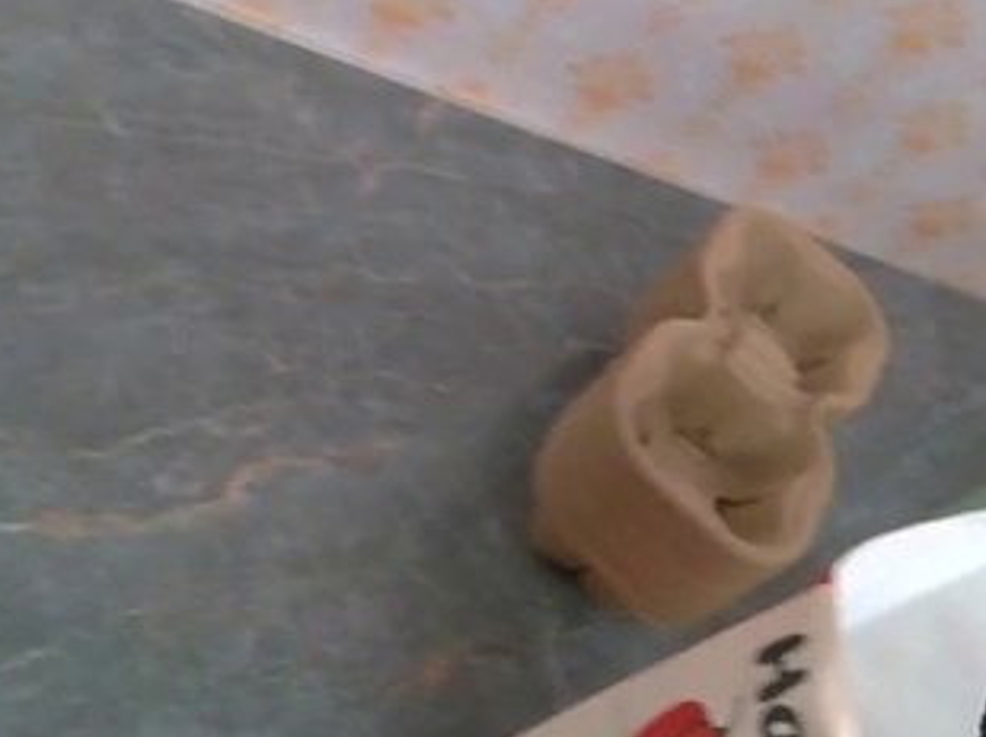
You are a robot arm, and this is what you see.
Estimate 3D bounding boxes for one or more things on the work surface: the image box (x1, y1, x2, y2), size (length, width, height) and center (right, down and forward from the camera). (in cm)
- brown cardboard cup holder: [533, 316, 836, 625]; [11.8, 10.7, 10.9]; [7.2, 5.5, 58.1] cm

